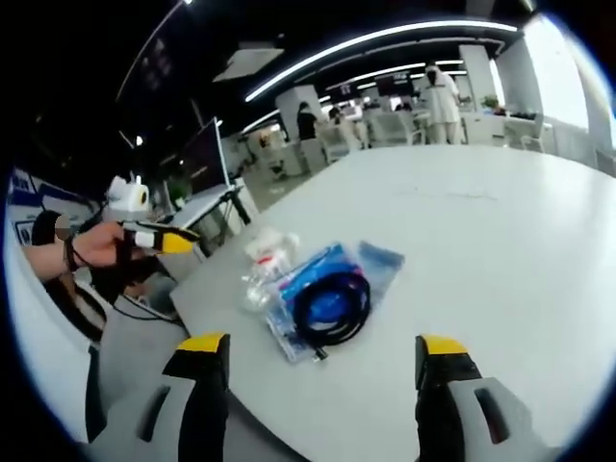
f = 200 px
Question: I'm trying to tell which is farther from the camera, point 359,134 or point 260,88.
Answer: Point 260,88.

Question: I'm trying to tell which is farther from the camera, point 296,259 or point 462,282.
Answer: Point 296,259.

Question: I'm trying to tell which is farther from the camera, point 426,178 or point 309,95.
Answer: Point 309,95.

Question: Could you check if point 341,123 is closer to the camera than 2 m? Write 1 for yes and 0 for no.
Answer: 0

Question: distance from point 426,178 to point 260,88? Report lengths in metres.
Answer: About 4.63 m.

